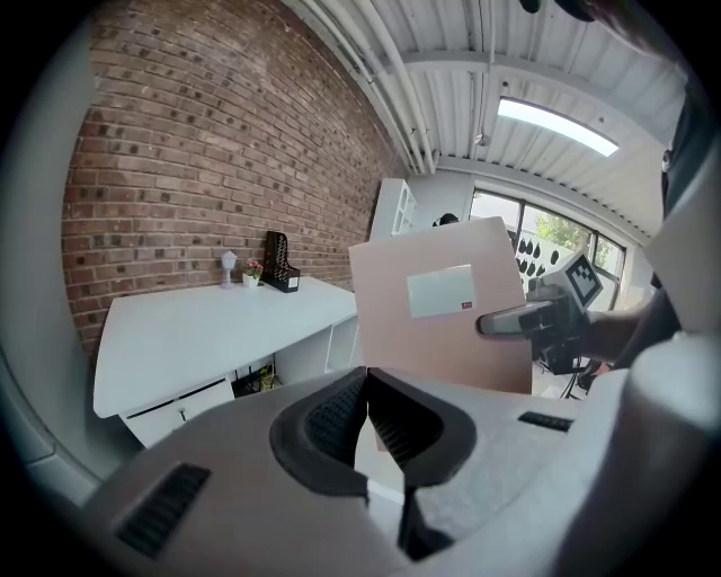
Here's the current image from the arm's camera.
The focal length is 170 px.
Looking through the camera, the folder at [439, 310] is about 208 mm away.
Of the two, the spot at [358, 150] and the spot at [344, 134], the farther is the spot at [358, 150].
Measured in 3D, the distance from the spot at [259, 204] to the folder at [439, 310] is 1026 mm.
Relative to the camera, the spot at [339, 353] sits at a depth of 1212 mm.
